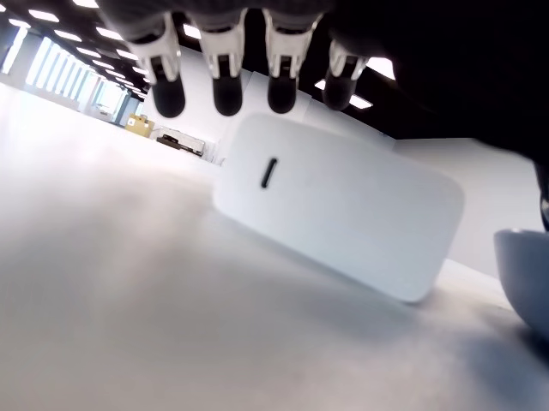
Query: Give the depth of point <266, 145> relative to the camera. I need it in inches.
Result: 3.5 in
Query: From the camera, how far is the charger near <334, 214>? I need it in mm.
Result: 78 mm
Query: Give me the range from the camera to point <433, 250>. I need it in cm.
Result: 6.8 cm
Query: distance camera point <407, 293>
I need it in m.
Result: 0.069 m
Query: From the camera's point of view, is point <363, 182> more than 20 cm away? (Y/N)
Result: N
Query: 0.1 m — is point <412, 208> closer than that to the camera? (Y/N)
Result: Y
